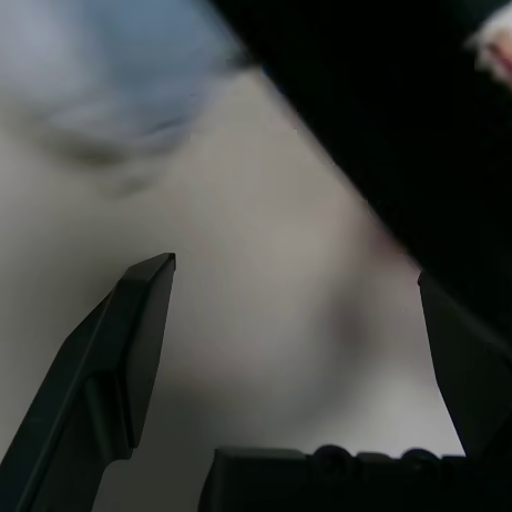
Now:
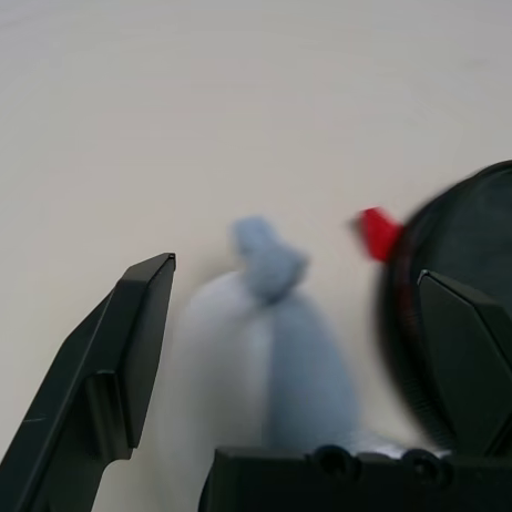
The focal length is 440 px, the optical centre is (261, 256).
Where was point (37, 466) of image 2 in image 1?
on the gripper
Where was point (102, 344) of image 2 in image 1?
on the gripper
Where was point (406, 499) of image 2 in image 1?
on the gripper
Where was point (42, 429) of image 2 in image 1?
on the gripper
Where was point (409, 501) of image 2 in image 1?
on the gripper
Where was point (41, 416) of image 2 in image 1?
on the gripper
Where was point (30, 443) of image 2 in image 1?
on the gripper
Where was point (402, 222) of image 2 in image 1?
moved
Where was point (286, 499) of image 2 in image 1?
on the gripper
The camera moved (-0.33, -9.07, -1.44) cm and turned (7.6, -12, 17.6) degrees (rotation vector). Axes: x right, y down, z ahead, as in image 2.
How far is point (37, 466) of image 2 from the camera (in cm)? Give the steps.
Match in image 1: it moves with the camera, so can't triangulate
Depth ≈ 6.2 cm
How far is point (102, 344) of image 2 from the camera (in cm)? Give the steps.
Match in image 1: it moves with the camera, so can't triangulate
Depth ≈ 8.3 cm
